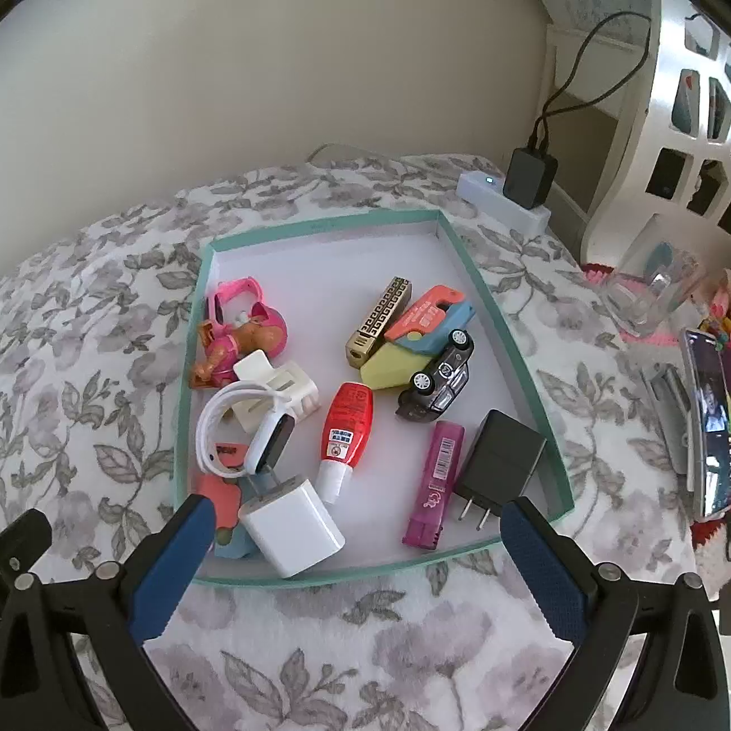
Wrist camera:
Query: If the image were displayed upside down on a monitor, which of the magenta lighter or the black toy car would a viewer see further up the screen? Return JSON.
Result: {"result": "the magenta lighter"}
Query: Sorting the magenta lighter and the black toy car by pixel row counted from the top, largest first, which ends up first in the list: the black toy car or the magenta lighter? Return JSON.
Result: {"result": "the magenta lighter"}
